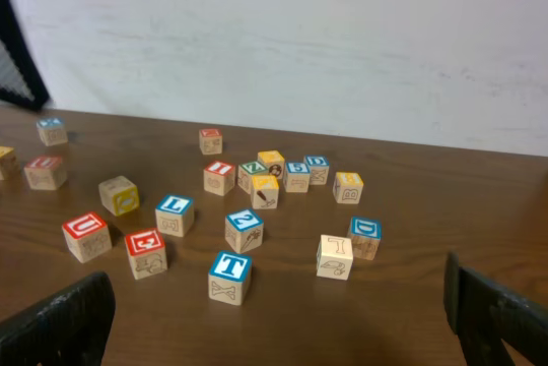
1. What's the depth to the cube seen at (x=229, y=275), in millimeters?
274
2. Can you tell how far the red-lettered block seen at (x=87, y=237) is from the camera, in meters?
0.30
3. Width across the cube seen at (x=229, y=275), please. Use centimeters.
4
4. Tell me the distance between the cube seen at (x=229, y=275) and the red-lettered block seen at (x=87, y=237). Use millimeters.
138
